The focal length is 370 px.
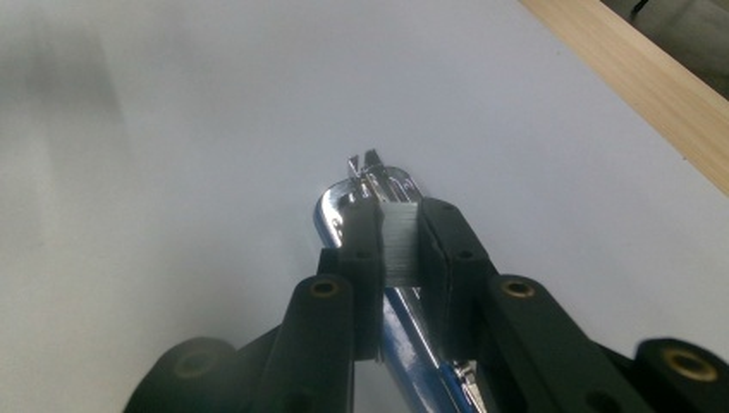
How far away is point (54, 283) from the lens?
0.614 feet

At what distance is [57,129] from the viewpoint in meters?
0.24

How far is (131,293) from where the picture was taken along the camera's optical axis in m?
0.18

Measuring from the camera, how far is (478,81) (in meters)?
0.26

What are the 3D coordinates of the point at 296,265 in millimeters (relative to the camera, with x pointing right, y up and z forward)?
(-34, -30, 194)

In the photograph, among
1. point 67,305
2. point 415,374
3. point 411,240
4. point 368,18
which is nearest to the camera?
point 411,240

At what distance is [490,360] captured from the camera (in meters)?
0.07

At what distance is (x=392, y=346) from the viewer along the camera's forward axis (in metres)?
0.17

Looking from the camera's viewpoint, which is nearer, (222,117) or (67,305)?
(67,305)

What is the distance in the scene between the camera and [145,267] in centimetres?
19.2

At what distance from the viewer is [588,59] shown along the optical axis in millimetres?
308

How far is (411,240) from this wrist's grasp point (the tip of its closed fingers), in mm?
11

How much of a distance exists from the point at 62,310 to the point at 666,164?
0.34m

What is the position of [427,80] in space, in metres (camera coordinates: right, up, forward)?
(0.045, 0.090, 0.263)

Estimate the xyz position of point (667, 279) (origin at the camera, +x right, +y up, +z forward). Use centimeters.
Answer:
(15.8, -3.8, 19.1)

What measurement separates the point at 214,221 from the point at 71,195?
0.09m

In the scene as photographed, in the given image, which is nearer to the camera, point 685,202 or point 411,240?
point 411,240

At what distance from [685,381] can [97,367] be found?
0.21m

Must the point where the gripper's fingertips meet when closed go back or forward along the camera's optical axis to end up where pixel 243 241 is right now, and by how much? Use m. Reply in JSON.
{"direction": "forward", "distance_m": 0.087}

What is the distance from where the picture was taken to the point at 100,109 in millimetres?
246

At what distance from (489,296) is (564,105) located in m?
0.23

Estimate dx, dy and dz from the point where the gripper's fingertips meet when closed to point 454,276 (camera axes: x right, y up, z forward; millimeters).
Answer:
(9, -6, -37)

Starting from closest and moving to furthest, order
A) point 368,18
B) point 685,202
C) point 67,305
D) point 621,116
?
point 67,305 → point 685,202 → point 621,116 → point 368,18

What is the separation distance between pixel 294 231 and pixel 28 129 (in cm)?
19.0

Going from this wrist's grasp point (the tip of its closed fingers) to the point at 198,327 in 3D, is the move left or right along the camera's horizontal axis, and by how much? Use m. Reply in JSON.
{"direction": "left", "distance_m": 0.088}

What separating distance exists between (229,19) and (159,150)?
0.13 m

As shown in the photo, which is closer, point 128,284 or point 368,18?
point 128,284
